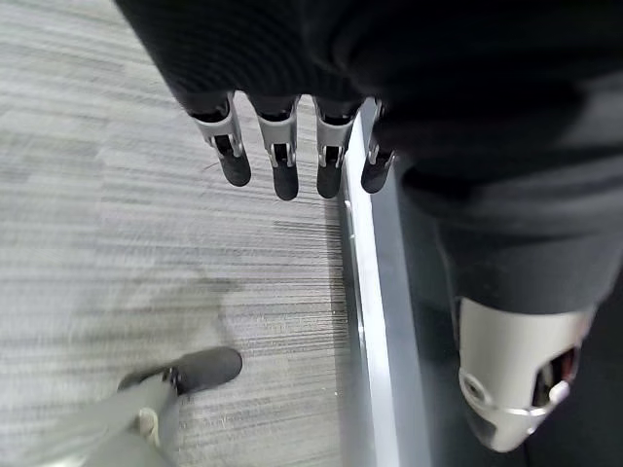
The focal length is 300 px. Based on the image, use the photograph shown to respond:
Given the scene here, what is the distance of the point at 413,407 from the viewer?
43.0cm

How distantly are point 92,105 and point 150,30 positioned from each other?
1.931 ft

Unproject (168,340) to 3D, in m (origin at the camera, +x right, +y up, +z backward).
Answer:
(-0.235, -0.141, -0.481)

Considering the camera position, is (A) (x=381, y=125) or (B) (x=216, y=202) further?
(B) (x=216, y=202)

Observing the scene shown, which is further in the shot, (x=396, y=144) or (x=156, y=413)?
(x=156, y=413)

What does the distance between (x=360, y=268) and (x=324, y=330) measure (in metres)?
0.165

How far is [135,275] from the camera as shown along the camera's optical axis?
1.579 feet

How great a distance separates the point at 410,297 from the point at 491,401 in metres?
0.412

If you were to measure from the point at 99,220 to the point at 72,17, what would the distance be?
0.365m

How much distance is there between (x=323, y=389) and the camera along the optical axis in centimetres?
54.4

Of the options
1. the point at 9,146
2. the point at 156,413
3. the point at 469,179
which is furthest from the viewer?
the point at 9,146

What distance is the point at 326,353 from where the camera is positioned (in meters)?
0.559

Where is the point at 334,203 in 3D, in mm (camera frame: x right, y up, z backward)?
(33, 97, -625)

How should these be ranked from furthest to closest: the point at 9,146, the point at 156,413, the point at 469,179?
the point at 9,146
the point at 156,413
the point at 469,179

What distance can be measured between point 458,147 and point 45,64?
700 mm

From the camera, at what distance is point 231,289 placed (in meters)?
0.525

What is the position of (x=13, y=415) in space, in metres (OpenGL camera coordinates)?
(-0.411, -0.223, -0.403)

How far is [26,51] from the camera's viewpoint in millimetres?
484

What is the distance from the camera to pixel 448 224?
0.202ft

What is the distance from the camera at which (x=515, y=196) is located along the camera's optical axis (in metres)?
0.050

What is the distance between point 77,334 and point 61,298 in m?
0.057

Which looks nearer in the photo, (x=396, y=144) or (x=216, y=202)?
(x=396, y=144)

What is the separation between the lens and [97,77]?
1.681ft
